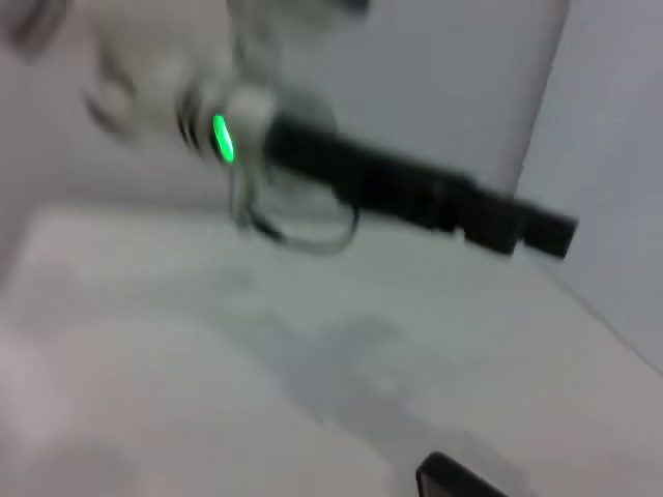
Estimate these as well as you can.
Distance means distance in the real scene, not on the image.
spatial distance point (322,340) to point (629,83) = 36.9 centimeters
estimated depth of point (270,279) = 58.8 centimeters
extra camera distance point (34,143) compared to point (322,340) = 12.1 centimeters
depth of point (246,446) = 40.8 centimeters
deeper of point (83,205) and point (629,83) = point (83,205)
camera range to point (334,68) = 65.4 centimeters
